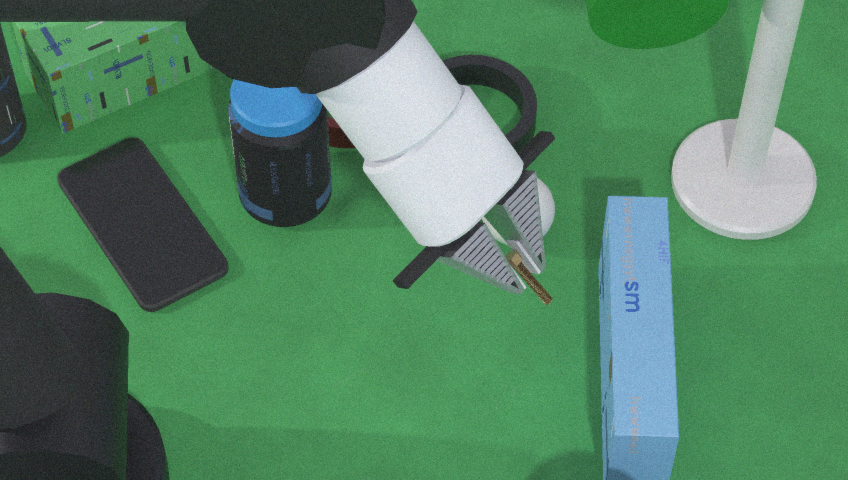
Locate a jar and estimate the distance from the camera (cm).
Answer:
(280, 153), 133.6 cm

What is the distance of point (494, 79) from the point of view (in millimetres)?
1482

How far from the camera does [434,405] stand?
4.357 ft

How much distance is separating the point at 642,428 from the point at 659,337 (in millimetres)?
69

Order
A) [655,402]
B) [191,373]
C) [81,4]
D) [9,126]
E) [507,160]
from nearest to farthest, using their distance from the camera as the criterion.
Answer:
[81,4]
[507,160]
[655,402]
[191,373]
[9,126]

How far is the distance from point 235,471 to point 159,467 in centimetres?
5.9

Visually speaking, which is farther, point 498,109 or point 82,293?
point 498,109

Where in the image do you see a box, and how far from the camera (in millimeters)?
(103, 64), 1430 millimeters

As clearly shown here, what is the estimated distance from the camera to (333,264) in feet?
4.579

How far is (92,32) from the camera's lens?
1431mm

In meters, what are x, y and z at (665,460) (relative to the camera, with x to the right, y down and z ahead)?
(0.155, 0.141, 1.239)

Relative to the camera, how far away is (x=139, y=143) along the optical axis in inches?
57.04

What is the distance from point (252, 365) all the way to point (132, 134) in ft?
0.749

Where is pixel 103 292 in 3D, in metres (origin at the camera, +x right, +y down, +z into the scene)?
(-0.229, 0.038, 1.381)

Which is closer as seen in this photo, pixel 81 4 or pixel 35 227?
pixel 81 4

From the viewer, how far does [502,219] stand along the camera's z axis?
110.8 centimetres

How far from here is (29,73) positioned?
148.1cm

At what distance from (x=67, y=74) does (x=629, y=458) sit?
1.656 ft

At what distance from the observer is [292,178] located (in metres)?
1.362
